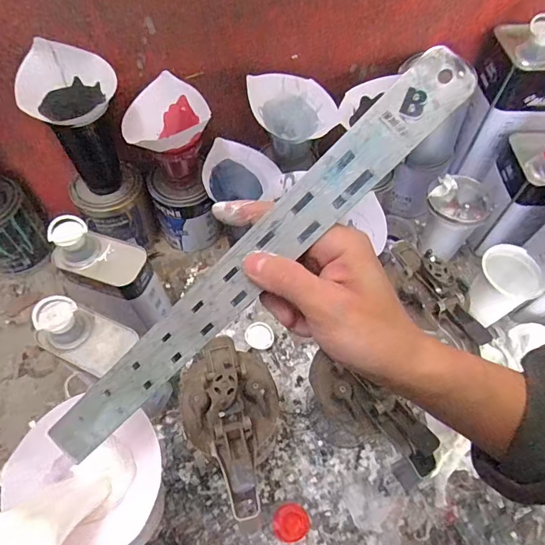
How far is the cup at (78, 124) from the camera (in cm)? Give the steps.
Endpoints: (21, 61), (122, 178)
Actual size ~ 21.1 cm
Size in the image = sqrt((122 - 21)**2 + (178 - 61)**2) = 155 px
Focal length ~ 430 px
Depth = focal length * actual size / size in the image = 430 * 21.1 / 155 = 58.5 cm
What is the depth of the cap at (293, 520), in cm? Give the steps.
Endpoints: (291, 502), (291, 543)
Actual size ~ 5.2 cm
Size in the image = 543 - 502 = 41 px
Depth = focal length * actual size / size in the image = 430 * 5.2 / 41 = 54.5 cm
